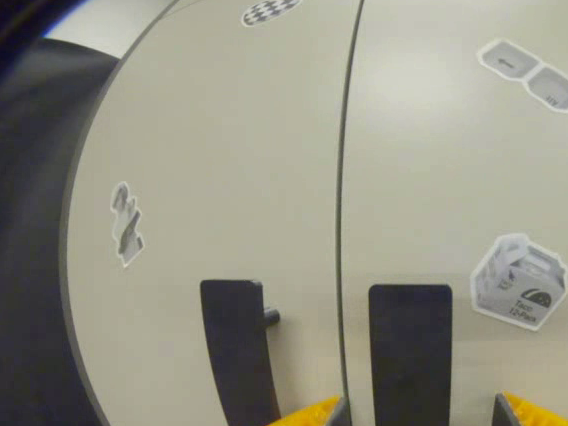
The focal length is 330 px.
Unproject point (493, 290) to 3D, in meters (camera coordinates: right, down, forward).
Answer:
(0.088, 0.036, 0.110)

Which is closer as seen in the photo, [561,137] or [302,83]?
[561,137]

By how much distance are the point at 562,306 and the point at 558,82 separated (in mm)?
137

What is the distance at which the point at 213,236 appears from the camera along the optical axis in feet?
0.578

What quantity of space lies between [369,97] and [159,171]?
13.9 centimetres

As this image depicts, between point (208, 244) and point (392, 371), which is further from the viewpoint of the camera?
point (208, 244)

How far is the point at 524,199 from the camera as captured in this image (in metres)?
0.111

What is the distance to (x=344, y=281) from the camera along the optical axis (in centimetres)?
14.0

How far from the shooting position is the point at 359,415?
0.418 feet

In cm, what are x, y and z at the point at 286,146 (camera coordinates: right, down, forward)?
(-0.1, -3.9, 16.7)

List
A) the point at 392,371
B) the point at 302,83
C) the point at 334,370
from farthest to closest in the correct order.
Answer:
the point at 302,83, the point at 334,370, the point at 392,371

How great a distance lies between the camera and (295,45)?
7.27 inches

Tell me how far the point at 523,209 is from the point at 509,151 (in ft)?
0.107

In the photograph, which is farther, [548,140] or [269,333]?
[269,333]

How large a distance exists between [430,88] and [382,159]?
5.1cm

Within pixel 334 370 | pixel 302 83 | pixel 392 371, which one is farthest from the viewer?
pixel 302 83

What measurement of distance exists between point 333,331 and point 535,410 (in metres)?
0.101

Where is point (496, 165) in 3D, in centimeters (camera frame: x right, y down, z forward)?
(9.1, -2.9, 12.0)

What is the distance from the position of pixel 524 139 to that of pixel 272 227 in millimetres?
131

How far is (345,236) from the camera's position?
0.144m

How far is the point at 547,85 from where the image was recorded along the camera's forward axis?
0.376 ft

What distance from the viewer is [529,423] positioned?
0.066m

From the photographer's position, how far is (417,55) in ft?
0.486
